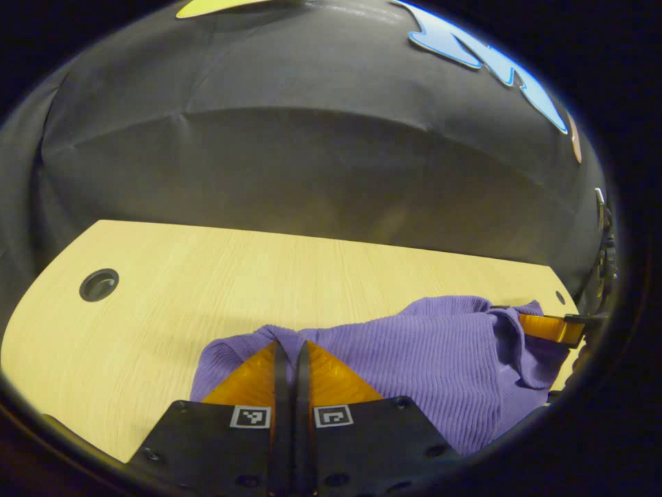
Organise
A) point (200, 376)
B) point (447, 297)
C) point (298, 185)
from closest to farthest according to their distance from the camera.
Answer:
point (200, 376)
point (447, 297)
point (298, 185)

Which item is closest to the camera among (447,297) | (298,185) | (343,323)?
(343,323)

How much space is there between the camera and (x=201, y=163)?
0.24m

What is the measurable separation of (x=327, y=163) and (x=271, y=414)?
0.889ft

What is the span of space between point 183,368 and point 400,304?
0.707 feet

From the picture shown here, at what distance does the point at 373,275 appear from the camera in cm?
25.6

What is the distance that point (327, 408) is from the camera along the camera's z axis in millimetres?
64

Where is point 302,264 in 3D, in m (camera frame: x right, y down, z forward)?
(-0.032, 0.020, 0.248)

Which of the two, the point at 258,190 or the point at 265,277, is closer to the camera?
the point at 265,277

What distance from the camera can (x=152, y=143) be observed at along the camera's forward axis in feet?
0.69

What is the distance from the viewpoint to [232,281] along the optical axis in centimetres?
20.2

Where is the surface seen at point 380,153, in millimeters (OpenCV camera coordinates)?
(66, -133, 248)

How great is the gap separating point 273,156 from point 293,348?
236 mm

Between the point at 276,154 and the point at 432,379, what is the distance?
30.5cm

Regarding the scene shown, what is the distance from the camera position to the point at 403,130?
0.753 ft

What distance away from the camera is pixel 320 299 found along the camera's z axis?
207mm

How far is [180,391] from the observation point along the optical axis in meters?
0.10

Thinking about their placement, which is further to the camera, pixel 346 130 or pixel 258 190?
pixel 258 190

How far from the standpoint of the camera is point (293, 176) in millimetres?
259

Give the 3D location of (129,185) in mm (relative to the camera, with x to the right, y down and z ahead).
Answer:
(-331, -128, 239)

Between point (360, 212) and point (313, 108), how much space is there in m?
0.17

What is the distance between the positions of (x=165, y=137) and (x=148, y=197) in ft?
0.39

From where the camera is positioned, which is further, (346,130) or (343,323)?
(346,130)
